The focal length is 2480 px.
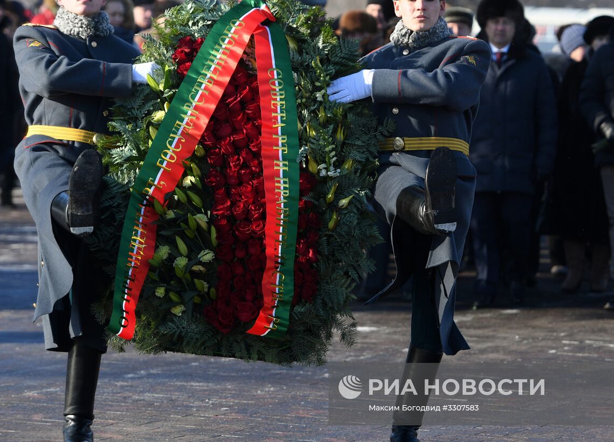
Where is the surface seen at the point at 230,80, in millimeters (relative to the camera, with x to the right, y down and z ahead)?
(-337, -620, 10955)

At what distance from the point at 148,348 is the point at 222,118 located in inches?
41.6

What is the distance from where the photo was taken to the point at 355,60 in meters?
11.2

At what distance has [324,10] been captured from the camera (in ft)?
37.3

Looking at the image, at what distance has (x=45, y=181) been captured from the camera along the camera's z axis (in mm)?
10988

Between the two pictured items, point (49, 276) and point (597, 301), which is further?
point (597, 301)

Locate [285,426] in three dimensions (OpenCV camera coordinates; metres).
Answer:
(-0.11, 0.99, 12.01)

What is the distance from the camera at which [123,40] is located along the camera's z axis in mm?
11898

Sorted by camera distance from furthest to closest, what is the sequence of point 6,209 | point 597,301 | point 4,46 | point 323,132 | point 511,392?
point 6,209 → point 4,46 → point 597,301 → point 511,392 → point 323,132

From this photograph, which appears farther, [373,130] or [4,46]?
[4,46]

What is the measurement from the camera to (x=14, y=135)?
1166 inches

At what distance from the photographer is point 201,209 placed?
35.5 ft

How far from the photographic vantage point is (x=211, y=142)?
10.8 metres

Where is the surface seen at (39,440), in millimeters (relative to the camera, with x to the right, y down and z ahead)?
(-1217, 1001, 11328)

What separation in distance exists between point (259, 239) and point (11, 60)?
18.0 meters

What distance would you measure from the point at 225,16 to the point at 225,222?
3.07ft

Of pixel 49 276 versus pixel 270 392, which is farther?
pixel 270 392

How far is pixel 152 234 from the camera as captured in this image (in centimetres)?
1073

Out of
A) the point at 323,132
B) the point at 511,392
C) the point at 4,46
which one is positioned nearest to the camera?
the point at 323,132

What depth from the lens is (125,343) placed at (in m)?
11.1

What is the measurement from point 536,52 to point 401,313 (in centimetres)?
286

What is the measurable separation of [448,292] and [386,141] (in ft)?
2.62

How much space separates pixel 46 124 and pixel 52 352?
4.91 m
